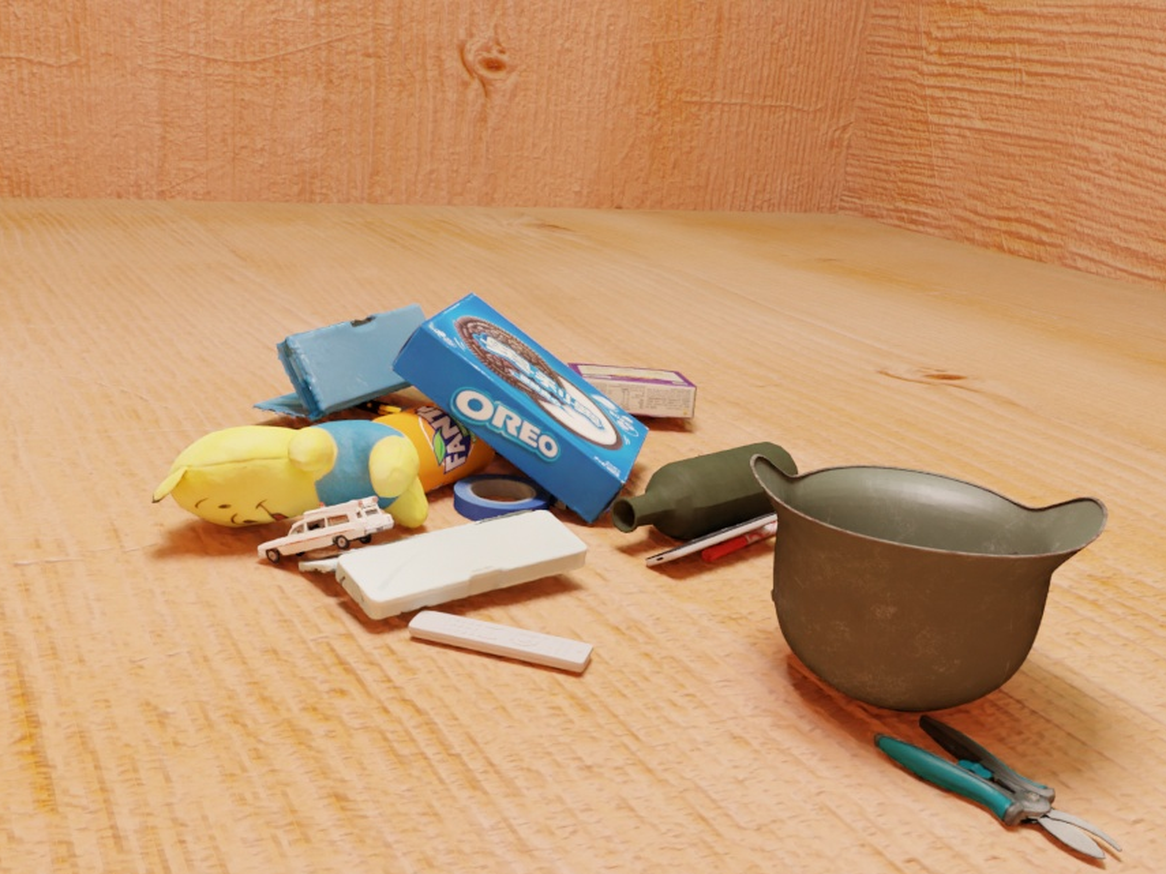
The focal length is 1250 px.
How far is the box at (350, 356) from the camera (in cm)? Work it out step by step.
Edge pixels: (258, 407), (421, 309)
Real size: about 21.2 cm
Size in pixels = sqrt((421 - 258)^2 + (407 - 309)^2) = 190 px
Distance from the camera = focal length * real size / size in pixels = 1250 * 21.2 / 190 = 139.5 cm
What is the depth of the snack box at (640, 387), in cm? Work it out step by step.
Edge pixels: (582, 377), (695, 386)
Real size: about 13.5 cm
Size in pixels = sqrt((695 - 582)^2 + (386 - 377)^2) = 113 px
Distance from the camera = focal length * real size / size in pixels = 1250 * 13.5 / 113 = 149.3 cm
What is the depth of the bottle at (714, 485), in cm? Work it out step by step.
Edge pixels: (612, 524), (795, 462)
Real size: about 17.4 cm
Size in pixels = sqrt((795 - 612)^2 + (524 - 462)^2) = 193 px
Distance from the camera = focal length * real size / size in pixels = 1250 * 17.4 / 193 = 112.7 cm
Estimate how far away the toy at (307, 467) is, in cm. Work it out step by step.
Edge pixels: (152, 493), (426, 494)
Real size: about 22.7 cm
Size in pixels = sqrt((426 - 152)^2 + (494 - 493)^2) = 274 px
Distance from the camera = focal length * real size / size in pixels = 1250 * 22.7 / 274 = 103.6 cm
